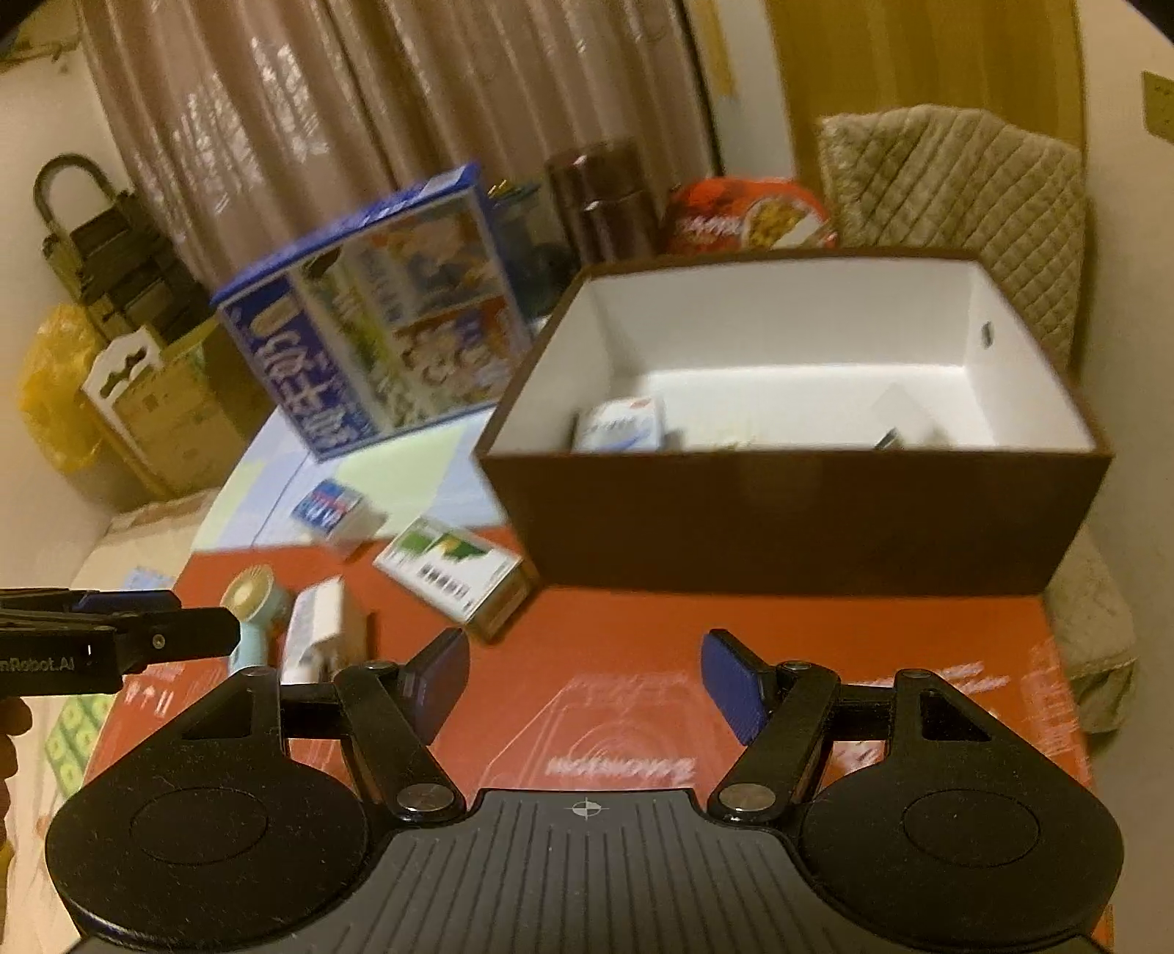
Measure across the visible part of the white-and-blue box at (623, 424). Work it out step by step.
Physical size ≈ 6.4 cm
Edges: (578, 426), (663, 423)
Size in pixels = √((663 - 578)² + (426 - 423)²) = 85 px
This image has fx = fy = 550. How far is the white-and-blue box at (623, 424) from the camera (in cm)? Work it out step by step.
Distance from the camera = focal length · physical size / size in pixels = 550 · 6.4 / 85 = 41.4 cm
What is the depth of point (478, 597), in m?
0.341
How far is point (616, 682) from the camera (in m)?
0.308
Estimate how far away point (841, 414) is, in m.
0.405
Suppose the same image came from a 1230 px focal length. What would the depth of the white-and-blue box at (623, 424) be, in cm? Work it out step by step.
Distance from the camera = focal length · physical size / size in pixels = 1230 · 6.4 / 85 = 92.6 cm
